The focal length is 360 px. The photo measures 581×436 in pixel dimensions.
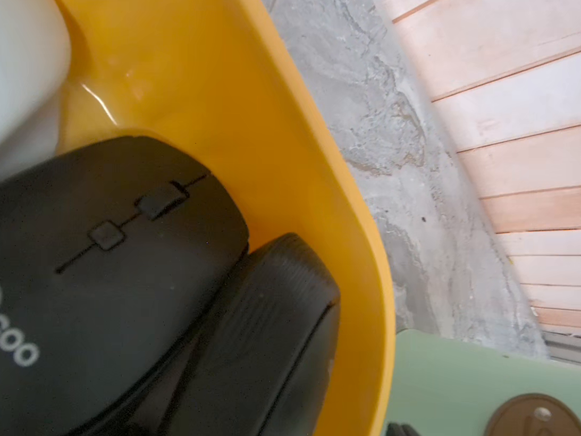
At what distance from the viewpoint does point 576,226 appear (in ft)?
1.310

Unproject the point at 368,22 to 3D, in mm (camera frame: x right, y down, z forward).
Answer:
(47, -112, 230)

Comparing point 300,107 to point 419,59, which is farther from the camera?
point 419,59

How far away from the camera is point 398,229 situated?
24.9 cm

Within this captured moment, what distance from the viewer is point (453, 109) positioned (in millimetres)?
321

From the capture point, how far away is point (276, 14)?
17.7 centimetres

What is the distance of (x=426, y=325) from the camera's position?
275mm

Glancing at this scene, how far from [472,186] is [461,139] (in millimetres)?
55

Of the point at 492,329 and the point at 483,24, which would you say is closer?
the point at 483,24

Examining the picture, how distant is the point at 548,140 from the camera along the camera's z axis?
12.49 inches

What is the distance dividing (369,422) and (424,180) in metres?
0.208

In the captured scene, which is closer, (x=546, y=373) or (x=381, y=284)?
(x=381, y=284)

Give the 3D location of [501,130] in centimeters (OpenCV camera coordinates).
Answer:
(17.9, -6.8, 32.0)

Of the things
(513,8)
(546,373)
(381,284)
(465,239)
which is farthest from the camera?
(465,239)

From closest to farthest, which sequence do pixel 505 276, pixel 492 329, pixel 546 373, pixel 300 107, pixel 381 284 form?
pixel 300 107 < pixel 381 284 < pixel 546 373 < pixel 492 329 < pixel 505 276

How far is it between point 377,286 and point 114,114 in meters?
0.098

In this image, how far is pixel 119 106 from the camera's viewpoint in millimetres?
113

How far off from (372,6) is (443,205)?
0.151 m

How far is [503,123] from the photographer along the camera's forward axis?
1.032 feet

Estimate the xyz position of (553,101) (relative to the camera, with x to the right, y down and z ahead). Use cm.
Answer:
(19.9, -8.1, 28.9)

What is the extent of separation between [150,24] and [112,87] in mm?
29

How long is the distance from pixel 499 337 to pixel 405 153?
0.249 metres

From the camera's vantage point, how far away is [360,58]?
224mm
